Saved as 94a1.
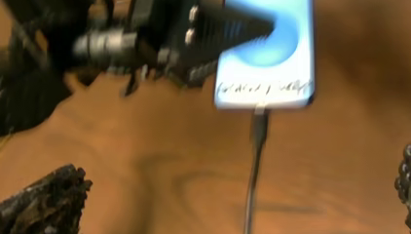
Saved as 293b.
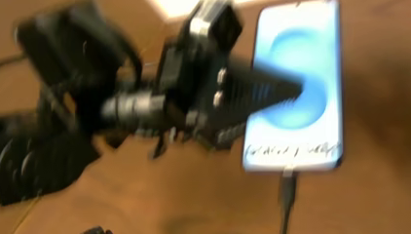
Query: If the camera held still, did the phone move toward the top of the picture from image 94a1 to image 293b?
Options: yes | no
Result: no
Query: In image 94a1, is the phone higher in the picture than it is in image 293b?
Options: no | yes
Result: yes
